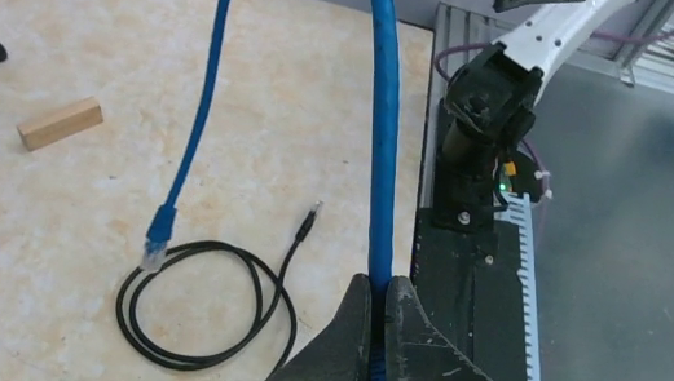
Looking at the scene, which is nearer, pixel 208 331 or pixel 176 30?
pixel 208 331

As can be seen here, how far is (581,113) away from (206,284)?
0.548 metres

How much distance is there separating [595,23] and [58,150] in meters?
0.548

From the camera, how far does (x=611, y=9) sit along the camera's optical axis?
0.561m

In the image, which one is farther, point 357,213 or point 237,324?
point 357,213

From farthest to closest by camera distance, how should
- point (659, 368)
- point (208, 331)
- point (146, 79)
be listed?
1. point (146, 79)
2. point (659, 368)
3. point (208, 331)

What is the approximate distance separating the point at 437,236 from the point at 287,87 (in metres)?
0.258

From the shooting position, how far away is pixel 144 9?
718 mm

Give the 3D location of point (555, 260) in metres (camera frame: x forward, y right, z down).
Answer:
(0.587, 0.238, 0.076)

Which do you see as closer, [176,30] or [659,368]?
[659,368]

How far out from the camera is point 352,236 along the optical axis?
0.564 meters

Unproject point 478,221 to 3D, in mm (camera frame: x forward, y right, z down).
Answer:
(590, 152, 34)

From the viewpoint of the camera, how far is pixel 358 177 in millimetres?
615

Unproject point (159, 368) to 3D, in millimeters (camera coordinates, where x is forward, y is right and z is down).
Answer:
(454, -142, 144)

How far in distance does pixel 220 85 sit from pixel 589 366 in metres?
0.498

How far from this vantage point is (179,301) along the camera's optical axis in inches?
19.39

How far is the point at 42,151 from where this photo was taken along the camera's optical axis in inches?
22.19

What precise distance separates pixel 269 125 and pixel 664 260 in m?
0.479

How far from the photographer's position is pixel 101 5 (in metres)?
0.708

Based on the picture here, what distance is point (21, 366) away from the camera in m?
0.439

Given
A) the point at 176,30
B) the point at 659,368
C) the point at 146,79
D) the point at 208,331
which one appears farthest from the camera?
the point at 176,30

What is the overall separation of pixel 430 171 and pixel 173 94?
0.975 feet

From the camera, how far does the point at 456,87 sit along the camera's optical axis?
0.541m
